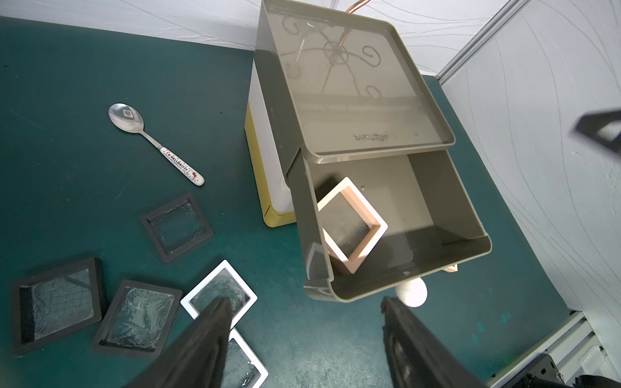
Looking at the image, how far left or right of the fingertips is the spoon at 126,117 (cm)? Answer: 27.7 centimeters left.
Along the approach direction, how far must the gripper still advance to reach the spoon at 126,117 (cm)? Answer: Around 28.0 centimeters.
